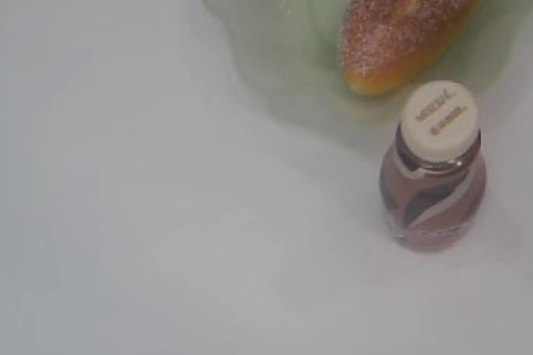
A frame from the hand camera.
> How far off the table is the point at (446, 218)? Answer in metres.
About 0.082 meters.
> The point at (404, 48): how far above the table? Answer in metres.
About 0.051 meters.
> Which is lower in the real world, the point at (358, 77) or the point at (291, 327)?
The point at (291, 327).
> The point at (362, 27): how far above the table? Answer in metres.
About 0.053 meters.
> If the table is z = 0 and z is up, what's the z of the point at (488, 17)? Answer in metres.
About 0.027 meters.
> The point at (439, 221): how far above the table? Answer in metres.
About 0.077 meters.
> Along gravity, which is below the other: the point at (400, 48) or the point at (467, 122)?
The point at (400, 48).
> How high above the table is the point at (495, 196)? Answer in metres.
About 0.000 meters.
